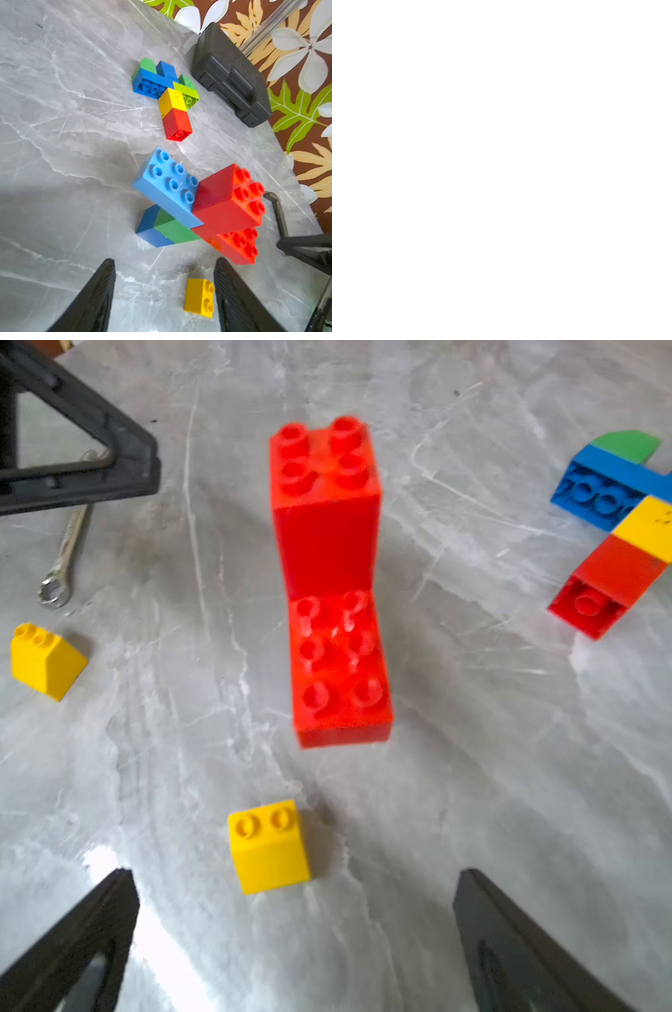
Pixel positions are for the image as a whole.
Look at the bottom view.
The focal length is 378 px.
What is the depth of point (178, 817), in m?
0.206
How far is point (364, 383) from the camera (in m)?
0.366
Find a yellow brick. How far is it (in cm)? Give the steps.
Position in the image: (268, 851)
Opposite edges: (232, 856), (305, 839)
Apparent size = √((305 − 232)² + (856 − 839)²) = 75 px
Real size ≈ 3.3 cm
Distance = focal length × real size ÷ apparent size = 378 × 3.3 ÷ 75 = 16.6 cm
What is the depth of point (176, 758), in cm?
22.2
